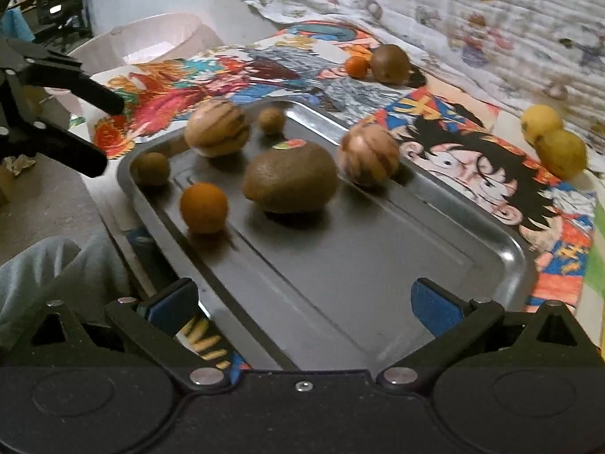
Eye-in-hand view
After a quarter turn to the left, which edge would the small fruit near 539,119 be closer to, the top or bottom?
Answer:
Top
If objects were handed over in order from the top of the image to the bottom, which of the small orange near 203,202 or the small fruit near 539,119 would be handed over last?
Answer:
The small orange
Consider two statements: the small orange near 203,202 is to the right of the small fruit near 539,119, and the small orange near 203,202 is to the left of the small fruit near 539,119. Which statement holds, the first claim or the second claim?
Answer:
The second claim
If a waterline drawn on the image rose steadily from its bottom edge, which of the small orange near 203,202 or the small fruit near 539,119 would it reach first?
Answer:
The small orange
A robot reported the small fruit near 539,119 as the less distant object compared with the small orange near 203,202. Was that report accurate?
Answer:
No
